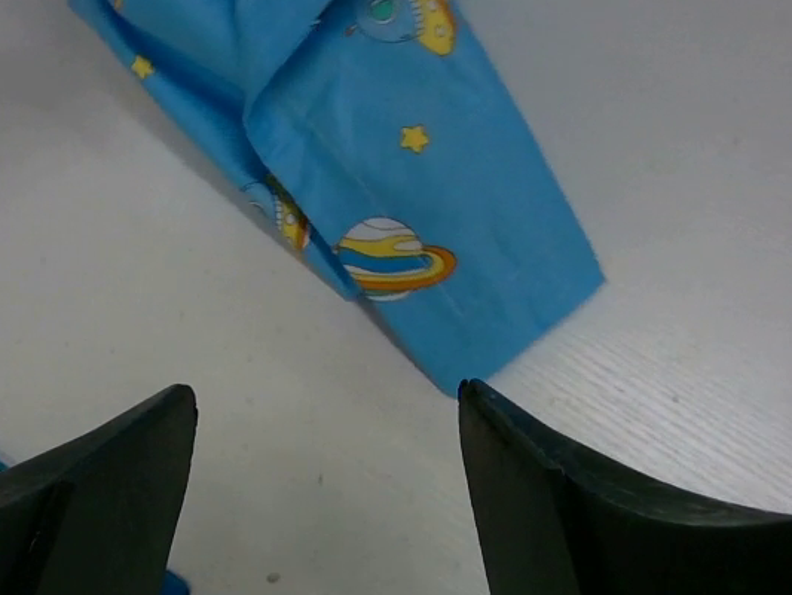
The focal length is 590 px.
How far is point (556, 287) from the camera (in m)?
0.248
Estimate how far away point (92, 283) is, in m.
0.305
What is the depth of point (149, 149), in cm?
31.8
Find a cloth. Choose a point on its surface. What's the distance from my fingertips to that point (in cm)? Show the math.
Where the fingertips would meet: at (325, 397), depth ~ 14.9 cm
Cloth: at (335, 82), depth ~ 23.9 cm
Forward = object depth - fingertip depth = 23.9 - 14.9 = 9.0 cm
Right of the fingertips ~ 0.1 cm
Down from the fingertips ~ -11.6 cm
Total distance = sqrt(forward**2 + right**2 + down**2) = sqrt(9.0**2 + 0.1**2 + (-11.6)**2) = 14.7 cm
